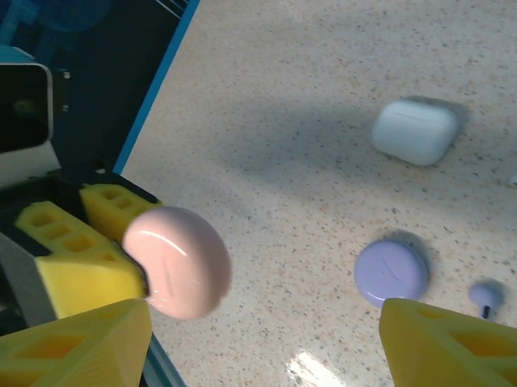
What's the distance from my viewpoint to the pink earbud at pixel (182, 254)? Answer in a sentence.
Measured from the camera, the pink earbud at pixel (182, 254) is 11.4 cm away.
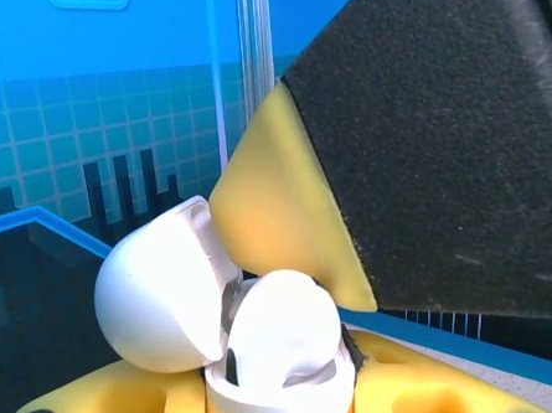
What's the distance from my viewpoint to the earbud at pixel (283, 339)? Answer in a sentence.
Measured from the camera, the earbud at pixel (283, 339) is 6.9 cm away.
